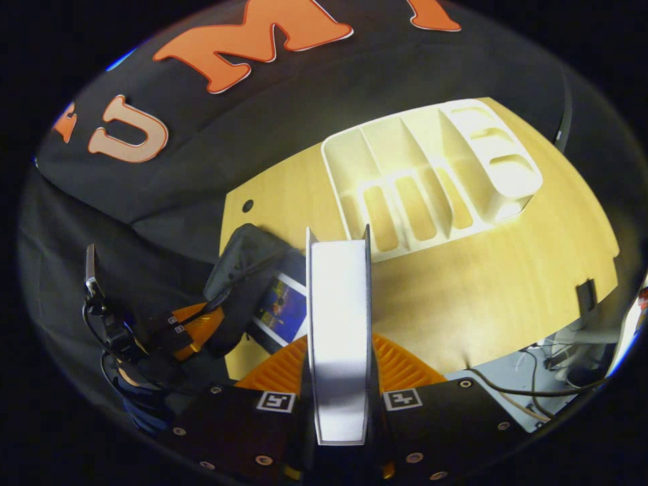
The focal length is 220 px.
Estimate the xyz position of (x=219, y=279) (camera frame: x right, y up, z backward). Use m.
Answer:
(-0.285, -0.111, -0.533)

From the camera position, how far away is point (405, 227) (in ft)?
1.389

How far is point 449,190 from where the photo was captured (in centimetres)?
40.0

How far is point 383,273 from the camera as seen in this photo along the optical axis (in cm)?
41.7

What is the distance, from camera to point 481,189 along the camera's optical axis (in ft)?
0.950

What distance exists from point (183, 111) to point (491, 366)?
92.2cm

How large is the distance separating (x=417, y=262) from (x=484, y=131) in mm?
311

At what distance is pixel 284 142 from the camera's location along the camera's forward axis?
0.610 meters

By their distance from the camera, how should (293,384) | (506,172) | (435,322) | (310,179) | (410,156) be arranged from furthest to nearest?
(310,179), (410,156), (435,322), (506,172), (293,384)

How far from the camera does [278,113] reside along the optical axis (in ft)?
1.567

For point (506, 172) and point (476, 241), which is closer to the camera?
point (506, 172)

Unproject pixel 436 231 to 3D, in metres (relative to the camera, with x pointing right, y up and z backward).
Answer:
(0.222, 0.026, -0.387)

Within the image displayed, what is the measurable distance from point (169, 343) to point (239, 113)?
59.3cm

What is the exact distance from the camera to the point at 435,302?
1.120 feet

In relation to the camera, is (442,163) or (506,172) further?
(442,163)

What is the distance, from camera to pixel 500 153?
0.228 m

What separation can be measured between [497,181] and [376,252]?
11.19 inches
